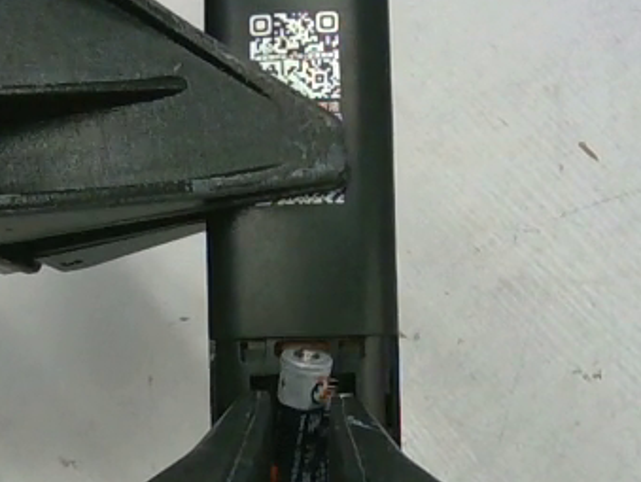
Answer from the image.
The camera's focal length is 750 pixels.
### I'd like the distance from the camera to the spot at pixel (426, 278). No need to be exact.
About 341 mm.

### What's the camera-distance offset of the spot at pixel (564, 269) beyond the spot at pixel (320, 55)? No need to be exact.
About 182 mm.

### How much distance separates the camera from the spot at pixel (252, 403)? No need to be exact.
About 135 mm.

